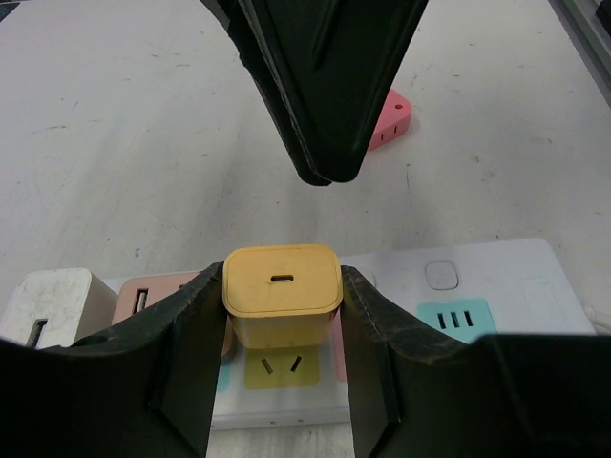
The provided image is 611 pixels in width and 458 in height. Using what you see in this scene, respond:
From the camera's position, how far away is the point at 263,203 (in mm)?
269

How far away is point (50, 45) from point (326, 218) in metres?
0.425

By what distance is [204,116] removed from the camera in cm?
33.2

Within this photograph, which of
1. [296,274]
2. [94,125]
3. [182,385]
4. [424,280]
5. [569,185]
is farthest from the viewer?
[94,125]

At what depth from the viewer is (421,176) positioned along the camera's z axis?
0.876ft

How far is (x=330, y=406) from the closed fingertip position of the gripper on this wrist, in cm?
6.4

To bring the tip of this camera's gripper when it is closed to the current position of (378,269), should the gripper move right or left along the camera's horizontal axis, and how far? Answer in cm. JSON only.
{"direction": "right", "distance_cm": 4.7}

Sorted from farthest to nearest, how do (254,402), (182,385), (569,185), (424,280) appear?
(569,185) > (424,280) > (254,402) > (182,385)

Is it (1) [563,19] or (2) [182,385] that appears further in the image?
(1) [563,19]

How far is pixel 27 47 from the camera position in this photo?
44.8 cm

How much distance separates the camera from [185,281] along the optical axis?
6.03 inches

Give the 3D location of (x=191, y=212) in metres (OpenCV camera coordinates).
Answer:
(-0.078, -0.015, 0.272)

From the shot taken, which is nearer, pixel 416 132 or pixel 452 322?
pixel 452 322

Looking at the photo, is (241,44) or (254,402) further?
(254,402)

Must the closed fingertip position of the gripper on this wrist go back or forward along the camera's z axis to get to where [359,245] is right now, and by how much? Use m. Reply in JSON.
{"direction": "forward", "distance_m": 0.091}

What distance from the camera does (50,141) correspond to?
1.109 ft

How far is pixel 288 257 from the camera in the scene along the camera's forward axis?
13.8 cm

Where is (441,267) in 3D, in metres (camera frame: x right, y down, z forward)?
(0.074, 0.018, 0.193)

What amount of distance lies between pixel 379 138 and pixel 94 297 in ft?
0.710

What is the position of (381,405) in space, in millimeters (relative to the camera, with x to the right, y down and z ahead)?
(16, 33, 71)

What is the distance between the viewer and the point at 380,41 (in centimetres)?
10.8

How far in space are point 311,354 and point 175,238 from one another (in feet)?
0.447

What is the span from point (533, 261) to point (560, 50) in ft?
0.829

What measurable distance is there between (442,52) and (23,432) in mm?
394

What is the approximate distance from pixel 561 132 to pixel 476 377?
0.307 m

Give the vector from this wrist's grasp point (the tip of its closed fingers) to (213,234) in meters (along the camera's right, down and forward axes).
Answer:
(-0.053, -0.016, 0.109)

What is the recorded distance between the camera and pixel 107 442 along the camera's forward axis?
2.38 inches
